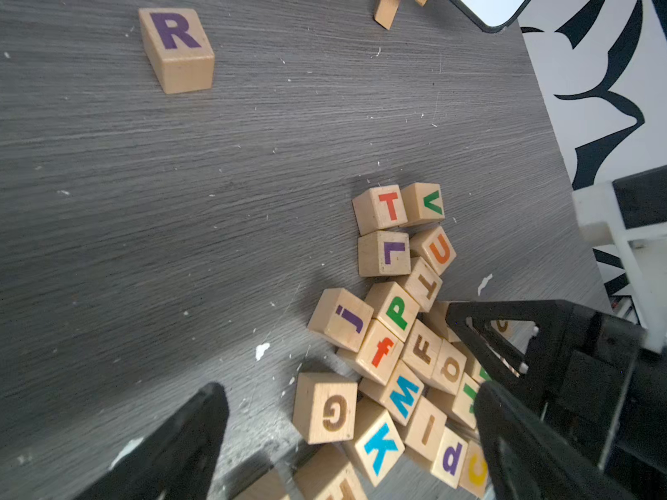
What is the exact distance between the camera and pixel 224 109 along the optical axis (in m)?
0.195

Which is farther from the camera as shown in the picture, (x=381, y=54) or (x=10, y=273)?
(x=381, y=54)

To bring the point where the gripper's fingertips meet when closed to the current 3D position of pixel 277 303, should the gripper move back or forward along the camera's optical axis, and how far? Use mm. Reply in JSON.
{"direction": "forward", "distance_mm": 96}

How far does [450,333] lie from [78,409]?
0.230 metres

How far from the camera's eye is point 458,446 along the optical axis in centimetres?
20.9

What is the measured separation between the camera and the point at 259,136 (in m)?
0.204

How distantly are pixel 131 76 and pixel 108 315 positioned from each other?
132 mm

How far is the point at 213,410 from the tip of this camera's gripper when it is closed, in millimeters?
42

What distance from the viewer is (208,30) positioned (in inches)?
7.80

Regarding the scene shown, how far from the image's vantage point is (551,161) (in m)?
0.426

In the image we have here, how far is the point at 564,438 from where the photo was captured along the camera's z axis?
0.412 feet

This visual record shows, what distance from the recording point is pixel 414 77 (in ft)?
0.976

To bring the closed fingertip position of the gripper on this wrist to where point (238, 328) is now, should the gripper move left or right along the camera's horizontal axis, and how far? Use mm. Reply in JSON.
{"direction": "left", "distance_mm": 63}

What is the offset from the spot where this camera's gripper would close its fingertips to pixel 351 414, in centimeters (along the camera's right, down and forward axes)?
(0.8, 4.6, 7.6)

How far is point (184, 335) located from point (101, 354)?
0.122 ft

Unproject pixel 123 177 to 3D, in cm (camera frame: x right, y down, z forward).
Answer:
(-11.9, -3.9, 16.2)

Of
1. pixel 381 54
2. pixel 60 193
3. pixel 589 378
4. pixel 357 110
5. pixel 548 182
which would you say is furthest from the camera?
pixel 548 182

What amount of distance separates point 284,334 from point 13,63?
0.199m

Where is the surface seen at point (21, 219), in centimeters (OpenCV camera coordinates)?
(-15.1, -1.4, 14.1)

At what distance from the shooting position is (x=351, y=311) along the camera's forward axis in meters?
0.185

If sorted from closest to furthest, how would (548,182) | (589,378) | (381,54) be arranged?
(589,378) → (381,54) → (548,182)

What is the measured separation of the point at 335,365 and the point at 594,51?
2.024 feet

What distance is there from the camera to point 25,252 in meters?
0.140

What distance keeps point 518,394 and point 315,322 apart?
0.122 m

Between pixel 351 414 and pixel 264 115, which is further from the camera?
pixel 264 115

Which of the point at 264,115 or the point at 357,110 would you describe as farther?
the point at 357,110

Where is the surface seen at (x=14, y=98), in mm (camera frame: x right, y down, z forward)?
(-161, -72, 145)
